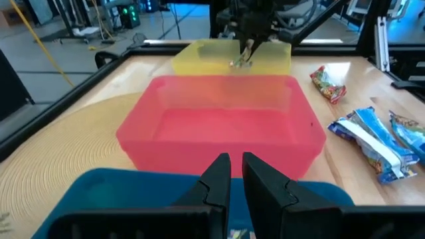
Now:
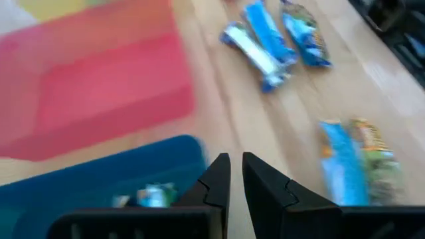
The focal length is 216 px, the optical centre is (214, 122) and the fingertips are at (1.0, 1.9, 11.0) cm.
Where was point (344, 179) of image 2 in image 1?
out of view
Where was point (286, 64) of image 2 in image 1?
[407, 163]
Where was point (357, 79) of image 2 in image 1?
out of view
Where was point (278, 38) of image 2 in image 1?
[393, 141]
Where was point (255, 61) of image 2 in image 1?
[377, 150]
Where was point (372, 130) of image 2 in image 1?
out of view
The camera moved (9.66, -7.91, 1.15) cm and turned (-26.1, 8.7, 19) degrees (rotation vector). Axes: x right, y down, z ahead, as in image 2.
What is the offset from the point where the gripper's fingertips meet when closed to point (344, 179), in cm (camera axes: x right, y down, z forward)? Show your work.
Same point in image 1: out of view, so can't triangulate
Estimated depth ≈ 19.6 cm
Right of the camera ≈ 12.0 cm
Down from the camera ≈ 5.3 cm
From the fingertips = (right, down, depth) − fingertips = (12.0, 5.3, 19.6) − (1.0, 1.9, 11.0) = (11.0, 3.4, 8.6) cm
Is that point where the fingertips would close? no
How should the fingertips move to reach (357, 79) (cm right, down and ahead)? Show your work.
Same point in image 1: out of view, so can't triangulate
Estimated depth ≈ 26.9 cm
Right of the camera ≈ 18.1 cm
Down from the camera ≈ -5.3 cm
From the fingertips = (right, down, depth) − fingertips = (18.1, -5.3, 26.9) − (1.0, 1.9, 11.0) = (17.1, -7.2, 15.9) cm
Is that point where the fingertips would close? no
